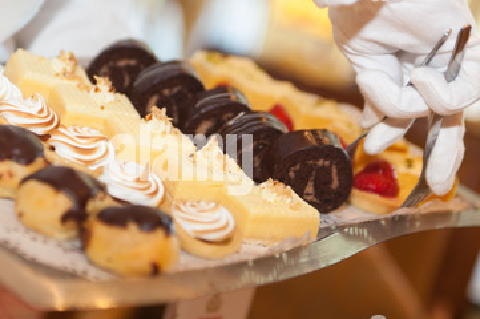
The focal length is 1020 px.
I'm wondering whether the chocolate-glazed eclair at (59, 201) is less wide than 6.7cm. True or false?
true
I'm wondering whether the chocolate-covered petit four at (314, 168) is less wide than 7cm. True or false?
true
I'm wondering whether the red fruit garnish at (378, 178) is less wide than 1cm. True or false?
false
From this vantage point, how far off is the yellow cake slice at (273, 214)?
The depth is 51.4cm.
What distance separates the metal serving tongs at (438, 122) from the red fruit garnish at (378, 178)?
Close to 7.0cm.
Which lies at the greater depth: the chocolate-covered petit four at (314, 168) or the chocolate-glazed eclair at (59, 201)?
the chocolate-covered petit four
